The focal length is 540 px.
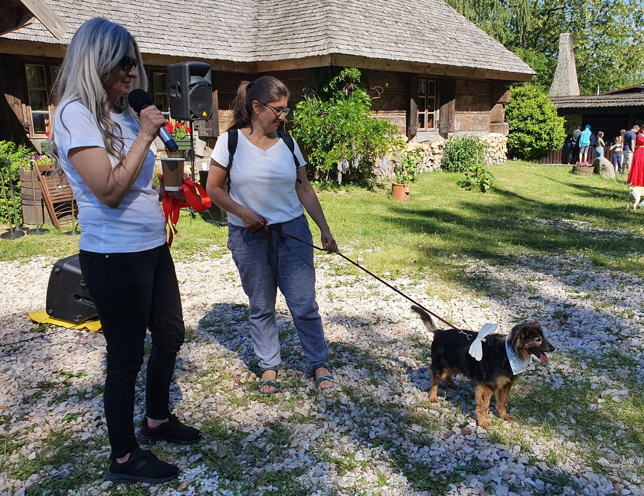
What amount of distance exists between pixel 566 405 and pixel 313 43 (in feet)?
35.0

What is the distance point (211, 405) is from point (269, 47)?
1120 cm

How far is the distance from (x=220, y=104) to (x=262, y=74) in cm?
166

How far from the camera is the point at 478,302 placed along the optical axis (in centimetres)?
554

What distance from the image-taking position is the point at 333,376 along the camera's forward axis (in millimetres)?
4000

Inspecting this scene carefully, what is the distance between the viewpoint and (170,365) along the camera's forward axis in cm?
288

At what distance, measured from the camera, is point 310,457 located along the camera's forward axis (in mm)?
3039

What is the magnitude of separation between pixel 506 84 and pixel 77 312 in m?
17.5

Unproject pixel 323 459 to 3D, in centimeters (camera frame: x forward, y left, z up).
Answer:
(302, -1, -119)

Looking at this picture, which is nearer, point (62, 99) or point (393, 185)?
point (62, 99)

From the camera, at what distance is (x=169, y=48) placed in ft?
39.2

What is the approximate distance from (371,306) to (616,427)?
2.59 metres

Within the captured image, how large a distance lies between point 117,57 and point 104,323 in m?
1.14

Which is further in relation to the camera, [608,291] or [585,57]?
[585,57]

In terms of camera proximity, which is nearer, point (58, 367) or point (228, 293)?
point (58, 367)

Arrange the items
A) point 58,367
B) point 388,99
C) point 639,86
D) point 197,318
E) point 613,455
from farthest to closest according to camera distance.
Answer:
point 639,86
point 388,99
point 197,318
point 58,367
point 613,455

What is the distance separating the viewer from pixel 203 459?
301 centimetres

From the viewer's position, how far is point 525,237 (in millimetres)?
8438

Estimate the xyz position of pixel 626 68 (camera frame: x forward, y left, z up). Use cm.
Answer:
(4000, -2269, 1333)

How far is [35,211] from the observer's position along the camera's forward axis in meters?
9.06

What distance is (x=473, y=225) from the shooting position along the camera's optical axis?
30.3 ft

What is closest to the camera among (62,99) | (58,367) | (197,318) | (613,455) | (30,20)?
(62,99)

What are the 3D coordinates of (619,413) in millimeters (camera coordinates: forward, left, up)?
(3465, -1922, -1064)
